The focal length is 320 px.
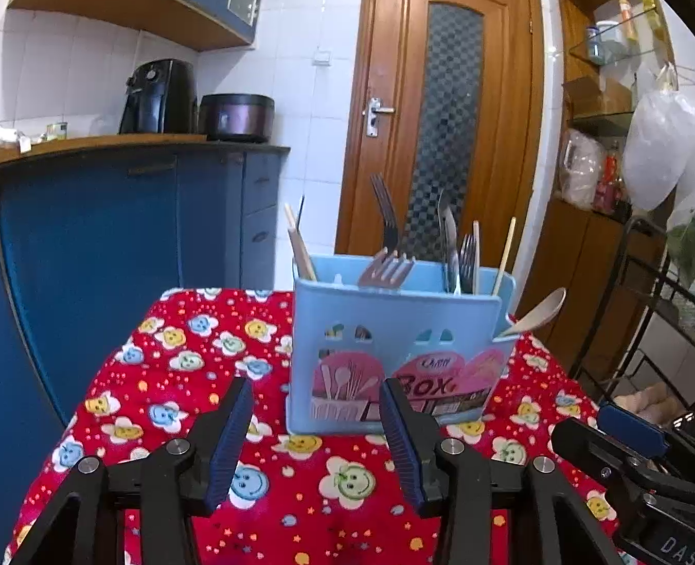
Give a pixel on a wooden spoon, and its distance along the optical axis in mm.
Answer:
[539, 311], 235 mm

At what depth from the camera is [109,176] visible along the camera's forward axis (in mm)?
436

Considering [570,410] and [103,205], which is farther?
[103,205]

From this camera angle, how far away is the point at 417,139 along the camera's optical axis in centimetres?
125.7

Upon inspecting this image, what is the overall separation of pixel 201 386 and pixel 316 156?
1.28 meters

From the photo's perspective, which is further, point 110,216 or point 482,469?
point 110,216

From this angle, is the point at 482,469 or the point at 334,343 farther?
the point at 334,343

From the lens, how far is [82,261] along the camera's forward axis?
412 mm

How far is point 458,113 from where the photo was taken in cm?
119.3

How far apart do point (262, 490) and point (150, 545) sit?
0.538 ft

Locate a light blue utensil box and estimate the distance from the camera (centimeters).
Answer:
(397, 352), 21.1 centimeters

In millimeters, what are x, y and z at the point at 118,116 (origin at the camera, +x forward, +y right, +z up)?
(837, -828, 645)

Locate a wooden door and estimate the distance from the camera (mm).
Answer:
(444,120), 1214 mm

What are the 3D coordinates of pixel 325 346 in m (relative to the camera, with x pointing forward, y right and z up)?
(0.206, -0.014, -0.042)

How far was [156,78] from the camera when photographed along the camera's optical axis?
67.7 cm

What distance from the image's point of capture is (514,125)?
45.98 inches

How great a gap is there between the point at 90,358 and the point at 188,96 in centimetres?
83.4

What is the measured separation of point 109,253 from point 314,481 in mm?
558

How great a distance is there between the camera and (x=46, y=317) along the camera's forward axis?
33.7cm

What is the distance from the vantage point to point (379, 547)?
0.15 metres

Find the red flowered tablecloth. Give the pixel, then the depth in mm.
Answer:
(202, 357), 316 mm
